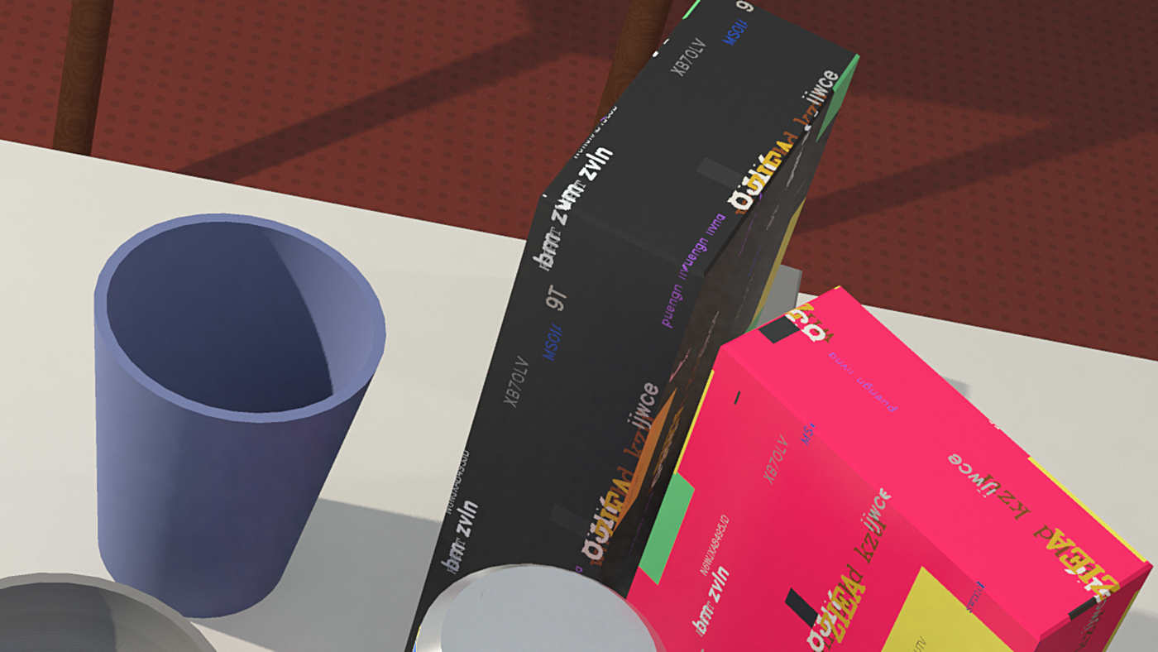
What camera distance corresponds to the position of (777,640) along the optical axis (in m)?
0.618

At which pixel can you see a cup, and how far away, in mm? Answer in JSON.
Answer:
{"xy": [232, 347], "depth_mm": 743}

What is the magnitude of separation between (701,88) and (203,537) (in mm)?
168

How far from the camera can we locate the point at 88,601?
0.703 m

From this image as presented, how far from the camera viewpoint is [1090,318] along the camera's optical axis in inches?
91.96

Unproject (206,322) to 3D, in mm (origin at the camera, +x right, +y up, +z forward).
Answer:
(-95, 1, 737)

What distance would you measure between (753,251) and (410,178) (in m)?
1.615

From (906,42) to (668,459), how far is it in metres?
1.884

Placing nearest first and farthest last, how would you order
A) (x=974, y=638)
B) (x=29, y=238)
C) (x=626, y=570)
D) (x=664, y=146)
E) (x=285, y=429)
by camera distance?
1. (x=974, y=638)
2. (x=664, y=146)
3. (x=285, y=429)
4. (x=626, y=570)
5. (x=29, y=238)

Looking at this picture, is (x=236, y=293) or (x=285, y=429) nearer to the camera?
(x=285, y=429)

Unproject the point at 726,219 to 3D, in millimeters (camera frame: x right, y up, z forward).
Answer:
(32, 23, 625)

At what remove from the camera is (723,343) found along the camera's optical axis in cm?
69.4

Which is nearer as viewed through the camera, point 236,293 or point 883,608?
point 883,608

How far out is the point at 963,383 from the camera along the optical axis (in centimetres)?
86.8

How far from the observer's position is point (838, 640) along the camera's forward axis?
604 millimetres

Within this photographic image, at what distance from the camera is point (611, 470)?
2.150ft

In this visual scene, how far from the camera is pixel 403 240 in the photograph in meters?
0.856

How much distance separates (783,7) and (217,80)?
53.2cm
